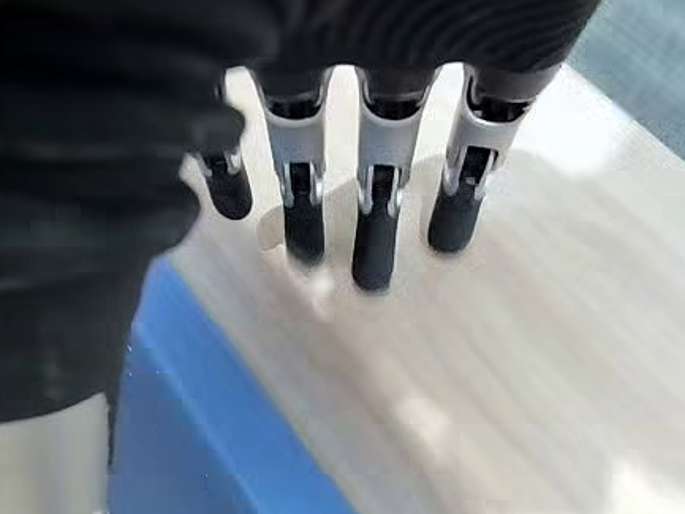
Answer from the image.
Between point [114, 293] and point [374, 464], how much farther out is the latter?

14.7 cm.

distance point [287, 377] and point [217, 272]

6.0 cm.

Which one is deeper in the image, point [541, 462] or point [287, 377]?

Point [287, 377].

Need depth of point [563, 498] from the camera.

17.6 cm.

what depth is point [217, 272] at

23.4 cm.

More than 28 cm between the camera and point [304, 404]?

No.

